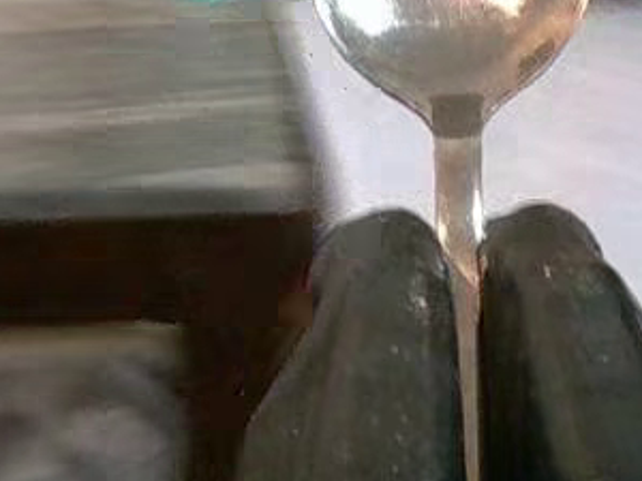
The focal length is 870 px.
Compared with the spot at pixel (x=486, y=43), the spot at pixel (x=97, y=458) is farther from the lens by 75.0 cm.
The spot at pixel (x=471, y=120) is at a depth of 11.6 cm.
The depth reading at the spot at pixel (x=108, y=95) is 45.7 cm.
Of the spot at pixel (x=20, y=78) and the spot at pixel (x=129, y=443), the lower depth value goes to the spot at pixel (x=20, y=78).
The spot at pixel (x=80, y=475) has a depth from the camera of 85.1 cm.
